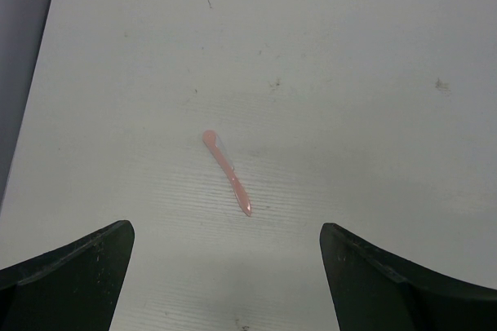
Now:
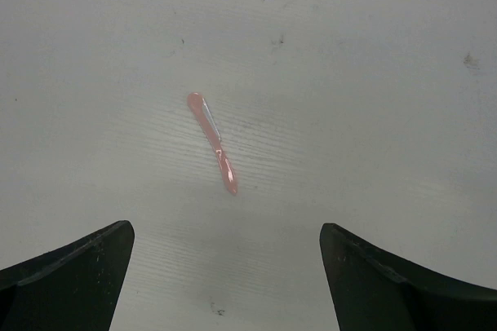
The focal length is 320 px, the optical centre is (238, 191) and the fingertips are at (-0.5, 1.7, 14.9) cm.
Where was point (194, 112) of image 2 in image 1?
[209, 147]
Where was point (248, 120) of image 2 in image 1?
[256, 149]
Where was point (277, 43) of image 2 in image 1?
[275, 85]
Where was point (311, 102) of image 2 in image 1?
[309, 130]
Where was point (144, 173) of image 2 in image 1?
[168, 202]
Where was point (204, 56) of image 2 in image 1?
[214, 101]
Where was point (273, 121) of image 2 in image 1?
[278, 149]
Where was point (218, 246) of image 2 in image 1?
[236, 262]
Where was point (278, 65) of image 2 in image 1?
[277, 103]
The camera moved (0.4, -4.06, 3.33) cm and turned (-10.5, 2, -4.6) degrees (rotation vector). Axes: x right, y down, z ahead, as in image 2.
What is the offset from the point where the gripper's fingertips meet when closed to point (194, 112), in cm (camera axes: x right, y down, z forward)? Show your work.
In image 1: (209, 147)
Lens distortion: small
Without the rotation = (209, 147) rotated by (10.5, -2, 4.6) degrees = (202, 82)
Disparity in y = 82 - 112 = -30 px
Pixels from centre = 82 - 191 = -109 px
Depth = (focal length * move down - pixels from centre * move ahead) / disparity = (320 * (-4.06) - (-109) * 3.33) / (-30) = (-1299.2 - (-362.97)) / (-30) = -936.23 / (-30) = 31.2 cm
Right of the camera = (x - centre x) * depth / focal length = (194 - 238) * 31.2 / 320 = -4.3 cm
Down from the camera = (y - centre y) * depth / focal length = (112 - 191) * 31.2 / 320 = -7.7 cm
From the fingertips = (right, down, depth) - fingertips = (-4.3, -7.7, 31.2) - (-0.5, 1.7, 14.9) = (-3.8, -9.4, 16.3) cm
Would the fingertips close on that exact spot? no
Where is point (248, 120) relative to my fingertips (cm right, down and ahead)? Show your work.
In image 1: (256, 149)
Lens distortion: small
Without the rotation = (256, 149) rotated by (10.5, -2, 4.6) degrees = (251, 89)
Disparity in y = 89 - 120 = -31 px
Pixels from centre = 89 - 191 = -102 px
Depth = (focal length * move down - pixels from centre * move ahead) / disparity = (320 * (-4.06) - (-102) * 3.33) / (-31) = (-1299.2 - (-339.66)) / (-31) = -959.54 / (-31) = 31.0 cm
Right of the camera = (x - centre x) * depth / focal length = (248 - 238) * 31.0 / 320 = 1.0 cm
Down from the camera = (y - centre y) * depth / focal length = (120 - 191) * 31.0 / 320 = -6.9 cm
From the fingertips = (right, down, depth) - fingertips = (1.0, -6.9, 31.0) - (-0.5, 1.7, 14.9) = (1.5, -8.6, 16.1) cm
Would the fingertips close on that exact spot? no
